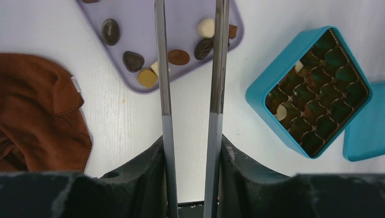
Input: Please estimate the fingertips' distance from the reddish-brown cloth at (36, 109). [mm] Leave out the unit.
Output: 263
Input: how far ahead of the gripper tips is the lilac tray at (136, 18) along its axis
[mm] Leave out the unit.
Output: 216
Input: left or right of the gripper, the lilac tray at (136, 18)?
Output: left
